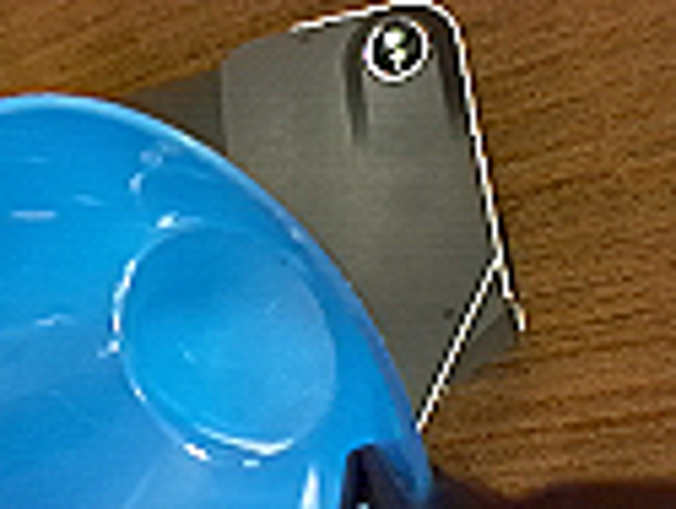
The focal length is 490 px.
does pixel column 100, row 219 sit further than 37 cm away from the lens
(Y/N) N
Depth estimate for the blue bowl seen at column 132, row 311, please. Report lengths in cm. ~18.8 cm
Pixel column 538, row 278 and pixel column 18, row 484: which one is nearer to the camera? Pixel column 18, row 484
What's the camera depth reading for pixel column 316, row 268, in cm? ~11.1 cm
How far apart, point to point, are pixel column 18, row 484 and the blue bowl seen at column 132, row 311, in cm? ~6.8 cm
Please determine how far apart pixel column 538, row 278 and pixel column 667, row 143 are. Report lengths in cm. ~22.3 cm
